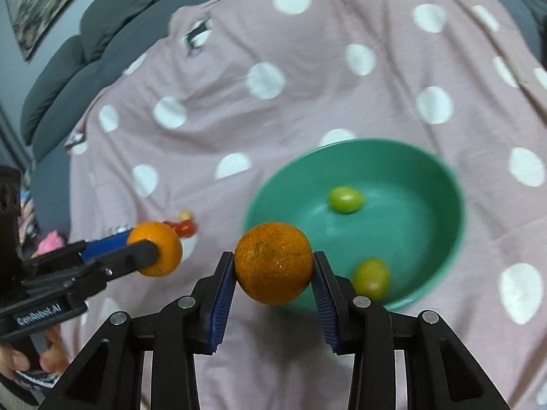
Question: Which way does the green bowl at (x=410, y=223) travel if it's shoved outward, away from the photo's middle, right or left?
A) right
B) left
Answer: A

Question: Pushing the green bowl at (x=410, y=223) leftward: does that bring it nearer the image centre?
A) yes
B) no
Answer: A

